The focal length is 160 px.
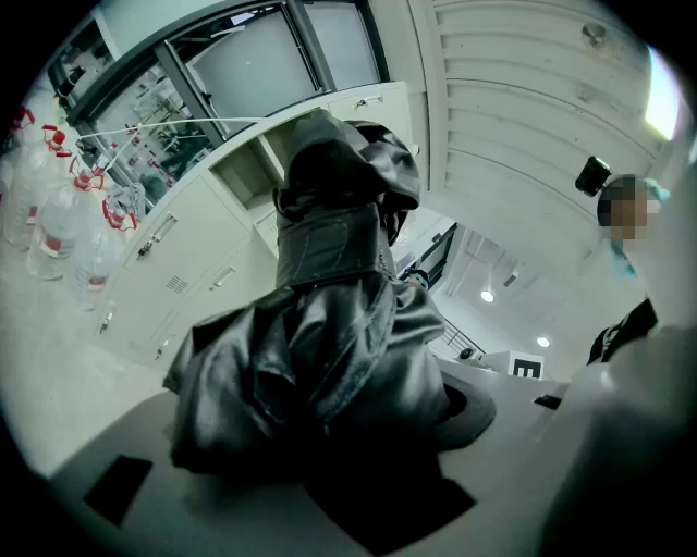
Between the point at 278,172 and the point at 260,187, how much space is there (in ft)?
1.121

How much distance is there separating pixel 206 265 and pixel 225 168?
0.519 m

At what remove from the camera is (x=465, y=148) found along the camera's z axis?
3.808 feet

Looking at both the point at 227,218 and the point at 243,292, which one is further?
the point at 243,292

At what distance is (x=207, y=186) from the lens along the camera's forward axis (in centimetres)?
36.5

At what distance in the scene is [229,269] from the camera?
558mm

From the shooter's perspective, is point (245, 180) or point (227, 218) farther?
point (245, 180)

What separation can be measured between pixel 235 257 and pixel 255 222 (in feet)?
0.511

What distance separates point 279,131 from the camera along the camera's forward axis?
0.642 m

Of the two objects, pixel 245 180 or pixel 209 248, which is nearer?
pixel 209 248

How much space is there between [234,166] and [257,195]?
19.1 centimetres

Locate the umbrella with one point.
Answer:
[328,327]

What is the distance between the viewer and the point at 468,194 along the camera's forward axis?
1.465 m

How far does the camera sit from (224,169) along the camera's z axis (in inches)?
23.79

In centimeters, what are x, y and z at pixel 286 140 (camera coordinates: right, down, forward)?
(-34.0, -73.6, 69.8)

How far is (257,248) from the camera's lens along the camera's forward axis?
1.949 ft

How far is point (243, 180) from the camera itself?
0.695 meters

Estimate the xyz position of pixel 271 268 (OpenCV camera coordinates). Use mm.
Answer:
(-349, -42, 687)
